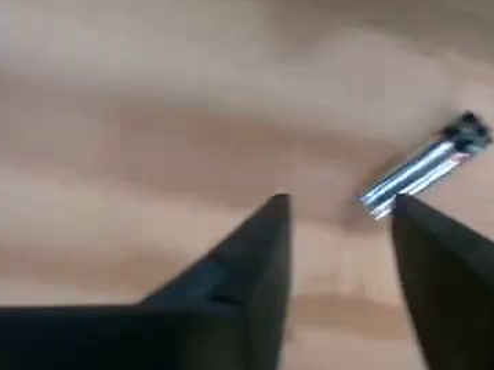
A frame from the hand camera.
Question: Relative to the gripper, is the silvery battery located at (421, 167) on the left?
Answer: no

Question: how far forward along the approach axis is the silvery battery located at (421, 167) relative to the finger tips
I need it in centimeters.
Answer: 5.4cm

